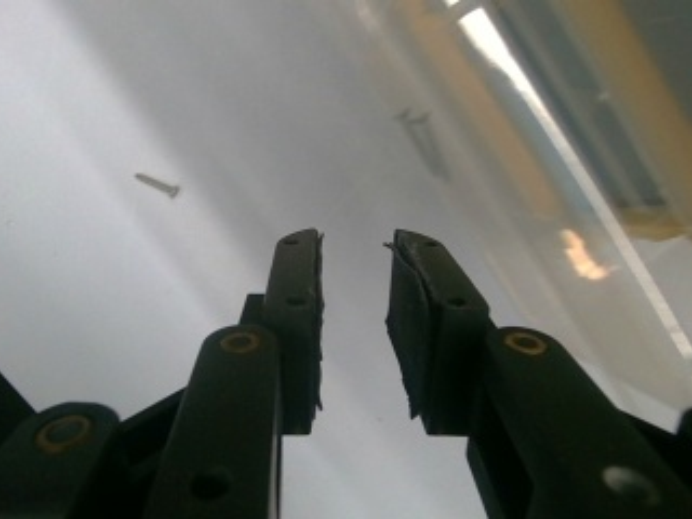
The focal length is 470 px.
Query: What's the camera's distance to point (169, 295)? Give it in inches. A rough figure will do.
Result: About 10 in.
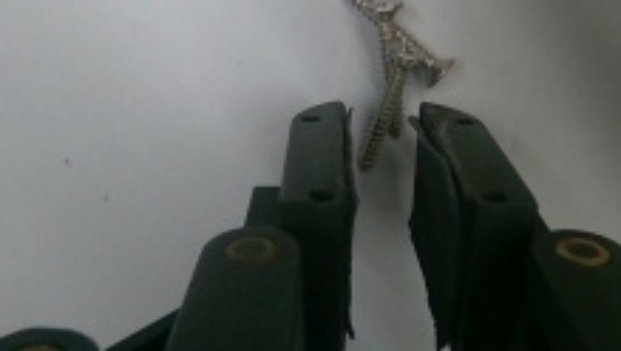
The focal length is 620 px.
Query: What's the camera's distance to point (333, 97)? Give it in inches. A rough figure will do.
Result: About 4 in.
